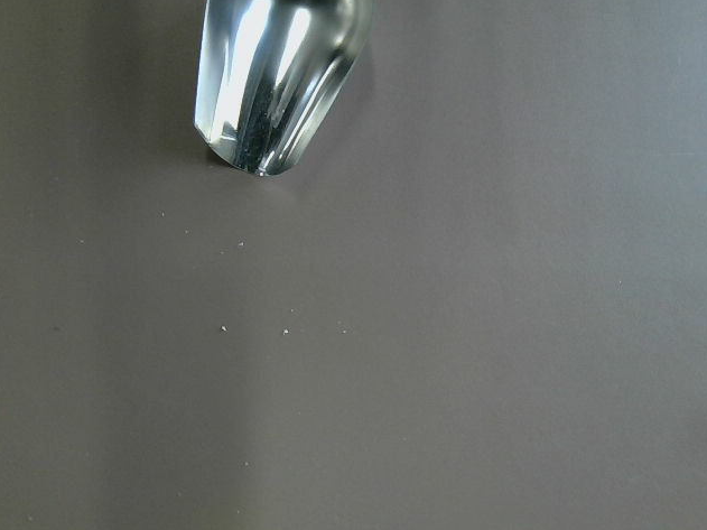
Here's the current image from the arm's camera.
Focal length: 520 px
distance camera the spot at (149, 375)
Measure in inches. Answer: 13.1 in, roughly.
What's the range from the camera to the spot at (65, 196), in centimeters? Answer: 33.4 cm from the camera.
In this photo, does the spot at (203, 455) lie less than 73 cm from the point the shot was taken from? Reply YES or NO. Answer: YES.
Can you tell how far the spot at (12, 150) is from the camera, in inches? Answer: Estimated at 13.2 in.
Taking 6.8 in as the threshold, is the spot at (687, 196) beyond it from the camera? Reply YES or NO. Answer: YES.
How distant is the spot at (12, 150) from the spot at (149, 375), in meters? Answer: Roughly 0.170 m in a straight line.
